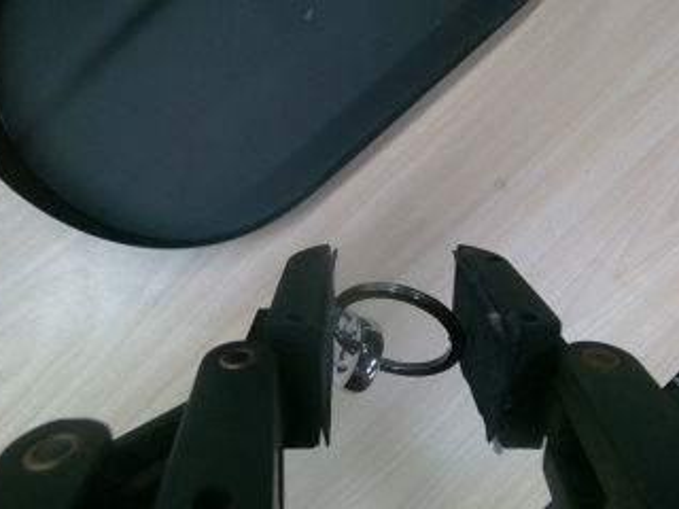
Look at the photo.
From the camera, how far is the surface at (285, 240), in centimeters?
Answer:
21.3 cm
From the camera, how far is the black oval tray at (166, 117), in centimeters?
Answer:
20.0 cm
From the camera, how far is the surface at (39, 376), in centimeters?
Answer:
20.4 cm
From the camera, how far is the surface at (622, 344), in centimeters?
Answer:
24.7 cm
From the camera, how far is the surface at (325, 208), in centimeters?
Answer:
21.5 cm
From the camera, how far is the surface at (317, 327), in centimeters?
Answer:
7.6 cm
